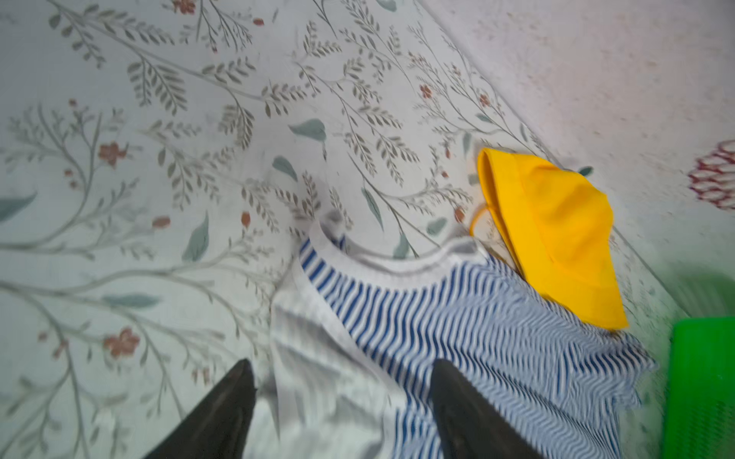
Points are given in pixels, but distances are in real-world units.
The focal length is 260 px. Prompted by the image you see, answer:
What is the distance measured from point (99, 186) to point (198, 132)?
0.064 meters

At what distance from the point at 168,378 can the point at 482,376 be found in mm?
270

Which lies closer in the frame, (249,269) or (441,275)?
(249,269)

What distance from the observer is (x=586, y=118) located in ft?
1.115

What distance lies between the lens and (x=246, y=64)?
0.643 ft

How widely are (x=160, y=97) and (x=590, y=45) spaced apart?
41.7cm

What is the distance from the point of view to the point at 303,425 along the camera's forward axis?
0.602 feet

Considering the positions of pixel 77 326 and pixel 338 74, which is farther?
pixel 338 74

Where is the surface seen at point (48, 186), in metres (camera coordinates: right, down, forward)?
(-0.166, -0.021, 0.143)

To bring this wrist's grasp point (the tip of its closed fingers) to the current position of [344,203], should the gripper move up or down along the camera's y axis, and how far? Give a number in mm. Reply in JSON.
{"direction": "up", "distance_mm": 70}

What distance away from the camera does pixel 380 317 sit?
0.716ft

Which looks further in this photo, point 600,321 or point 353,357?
point 600,321

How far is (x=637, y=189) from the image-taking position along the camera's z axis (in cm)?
38.8

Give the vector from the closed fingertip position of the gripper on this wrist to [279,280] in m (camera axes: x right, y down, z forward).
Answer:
(-0.049, -0.015, 0.094)

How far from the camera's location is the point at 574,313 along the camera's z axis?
1.043 feet

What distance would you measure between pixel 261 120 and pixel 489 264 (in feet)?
0.855

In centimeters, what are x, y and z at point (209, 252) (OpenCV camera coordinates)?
(-9.1, 1.5, 17.1)

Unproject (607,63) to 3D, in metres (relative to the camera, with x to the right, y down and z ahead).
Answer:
(0.290, -0.170, 0.286)

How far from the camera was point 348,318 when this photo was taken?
20.6 centimetres

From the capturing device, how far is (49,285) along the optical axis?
0.454 ft

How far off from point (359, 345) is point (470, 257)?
0.147 metres

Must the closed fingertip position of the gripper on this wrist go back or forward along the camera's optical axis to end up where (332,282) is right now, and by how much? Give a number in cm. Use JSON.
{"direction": "forward", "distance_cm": 11.0}

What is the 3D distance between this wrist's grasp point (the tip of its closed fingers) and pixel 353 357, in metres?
0.119

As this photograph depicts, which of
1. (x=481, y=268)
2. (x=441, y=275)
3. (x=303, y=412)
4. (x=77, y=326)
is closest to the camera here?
(x=77, y=326)

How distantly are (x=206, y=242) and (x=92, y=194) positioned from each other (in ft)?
0.215

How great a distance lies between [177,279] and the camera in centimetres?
16.3

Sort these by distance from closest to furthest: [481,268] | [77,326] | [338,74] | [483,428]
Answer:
[483,428] < [77,326] < [338,74] < [481,268]
